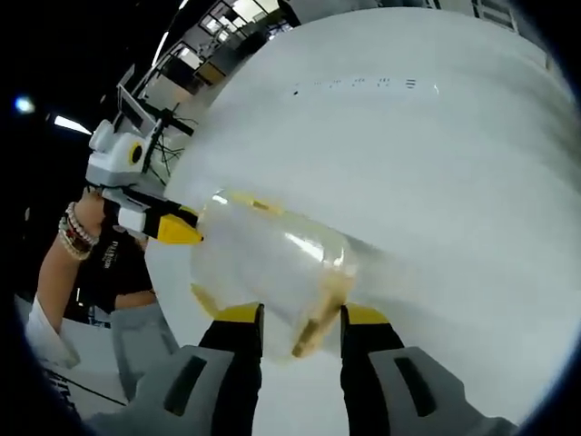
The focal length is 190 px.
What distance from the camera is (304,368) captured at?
0.16 m

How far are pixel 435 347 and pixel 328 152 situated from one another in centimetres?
24.4

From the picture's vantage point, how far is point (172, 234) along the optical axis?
16.4 cm

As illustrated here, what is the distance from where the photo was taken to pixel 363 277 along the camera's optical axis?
16.5cm

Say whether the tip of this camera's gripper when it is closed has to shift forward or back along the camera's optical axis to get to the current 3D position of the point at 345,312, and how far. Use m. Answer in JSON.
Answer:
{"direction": "back", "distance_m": 0.032}

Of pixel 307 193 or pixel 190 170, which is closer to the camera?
pixel 307 193

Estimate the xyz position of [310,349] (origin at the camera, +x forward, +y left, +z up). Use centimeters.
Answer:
(10.8, -0.9, -8.5)

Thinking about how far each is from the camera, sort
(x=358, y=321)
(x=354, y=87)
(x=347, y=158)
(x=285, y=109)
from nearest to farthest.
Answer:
1. (x=358, y=321)
2. (x=347, y=158)
3. (x=354, y=87)
4. (x=285, y=109)

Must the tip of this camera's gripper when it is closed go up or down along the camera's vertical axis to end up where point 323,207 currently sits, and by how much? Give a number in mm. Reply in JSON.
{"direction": "up", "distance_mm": 71}

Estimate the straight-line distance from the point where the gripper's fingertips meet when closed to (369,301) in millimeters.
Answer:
62

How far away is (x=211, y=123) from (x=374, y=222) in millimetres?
579

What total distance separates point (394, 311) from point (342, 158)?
172mm

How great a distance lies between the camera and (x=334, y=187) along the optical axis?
20.9 centimetres

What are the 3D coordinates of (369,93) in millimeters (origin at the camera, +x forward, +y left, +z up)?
(220, -103, 186)

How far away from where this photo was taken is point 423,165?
0.523 feet

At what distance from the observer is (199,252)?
194 mm

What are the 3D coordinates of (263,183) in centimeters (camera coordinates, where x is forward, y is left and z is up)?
(27.3, 5.0, 5.4)

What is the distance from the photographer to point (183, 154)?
0.57 meters

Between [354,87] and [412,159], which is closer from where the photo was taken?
[412,159]

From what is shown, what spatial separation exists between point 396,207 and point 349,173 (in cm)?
6.6

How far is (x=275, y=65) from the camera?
0.43 meters

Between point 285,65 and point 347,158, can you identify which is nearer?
point 347,158

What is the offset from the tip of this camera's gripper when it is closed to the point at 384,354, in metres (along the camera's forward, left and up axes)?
(-0.072, -0.022, 0.004)

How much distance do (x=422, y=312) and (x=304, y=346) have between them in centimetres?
10.4

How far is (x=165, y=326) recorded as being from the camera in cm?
36.5

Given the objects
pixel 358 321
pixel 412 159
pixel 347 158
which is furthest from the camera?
pixel 347 158

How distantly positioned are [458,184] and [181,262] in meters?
0.48
